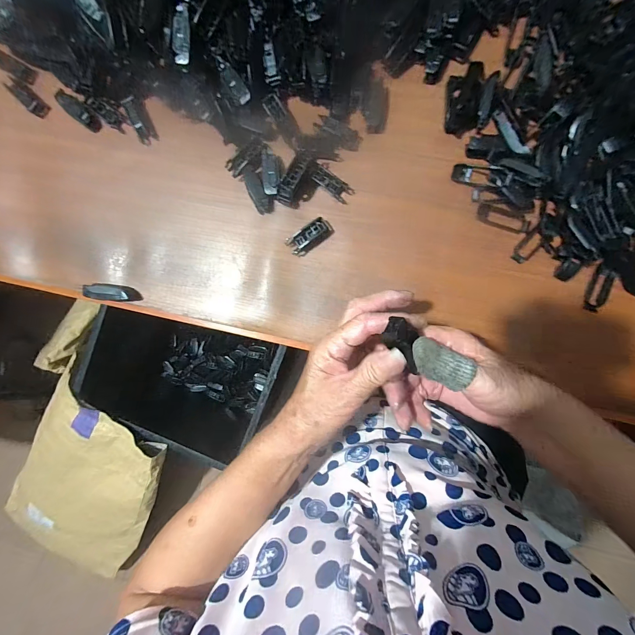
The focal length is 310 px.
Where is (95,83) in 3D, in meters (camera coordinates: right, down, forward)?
(-0.251, -0.265, 0.350)

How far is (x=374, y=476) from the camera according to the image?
0.303m

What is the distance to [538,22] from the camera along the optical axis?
0.307 m

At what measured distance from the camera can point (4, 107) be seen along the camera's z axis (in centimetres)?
36.3

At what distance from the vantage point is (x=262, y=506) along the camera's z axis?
0.881 feet

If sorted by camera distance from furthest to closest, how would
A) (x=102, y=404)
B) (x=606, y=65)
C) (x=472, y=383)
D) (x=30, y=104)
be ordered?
(x=102, y=404) → (x=30, y=104) → (x=606, y=65) → (x=472, y=383)

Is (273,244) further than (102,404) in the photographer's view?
No

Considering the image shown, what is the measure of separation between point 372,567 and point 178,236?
365mm

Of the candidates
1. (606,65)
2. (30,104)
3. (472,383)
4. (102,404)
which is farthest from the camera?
(102,404)

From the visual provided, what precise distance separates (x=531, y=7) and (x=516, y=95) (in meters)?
0.081

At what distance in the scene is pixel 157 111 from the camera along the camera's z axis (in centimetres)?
35.7

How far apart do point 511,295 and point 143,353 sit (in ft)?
2.921

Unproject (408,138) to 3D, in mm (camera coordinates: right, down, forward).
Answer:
(97, -192, 331)

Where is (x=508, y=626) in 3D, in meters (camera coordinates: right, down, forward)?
(0.115, 0.187, 0.186)

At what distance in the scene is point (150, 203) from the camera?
1.190 ft

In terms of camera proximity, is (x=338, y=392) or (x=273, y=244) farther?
(x=273, y=244)

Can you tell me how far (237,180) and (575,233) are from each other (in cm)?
34.8

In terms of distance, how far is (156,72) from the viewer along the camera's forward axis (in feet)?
1.110

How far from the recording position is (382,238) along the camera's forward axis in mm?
339

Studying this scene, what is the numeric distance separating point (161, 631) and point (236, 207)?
0.375 m

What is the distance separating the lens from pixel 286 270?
0.350m

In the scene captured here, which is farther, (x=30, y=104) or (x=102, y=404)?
(x=102, y=404)
